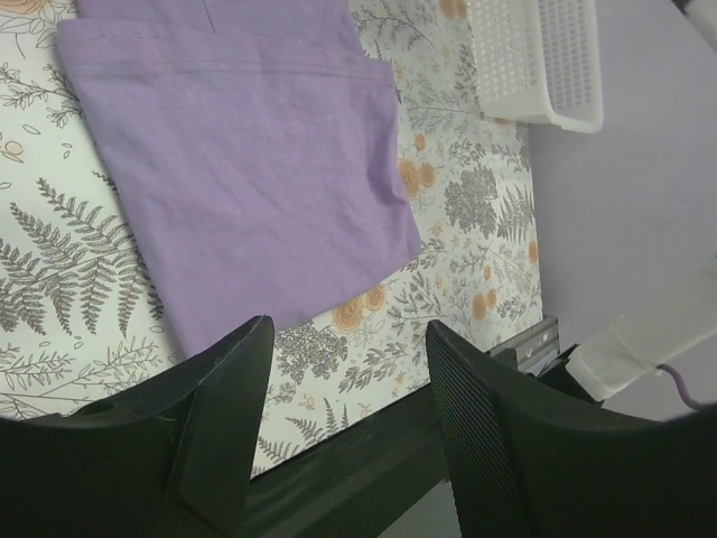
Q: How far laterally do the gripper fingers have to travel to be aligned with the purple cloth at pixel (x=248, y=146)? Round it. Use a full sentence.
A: I need to move sideways to line up with the purple cloth at pixel (x=248, y=146), and the move is 8cm to the left.
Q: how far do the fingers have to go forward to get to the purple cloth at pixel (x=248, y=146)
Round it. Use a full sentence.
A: Projected onto the approach axis, the distance from the fingertips to the purple cloth at pixel (x=248, y=146) comes to 21cm.
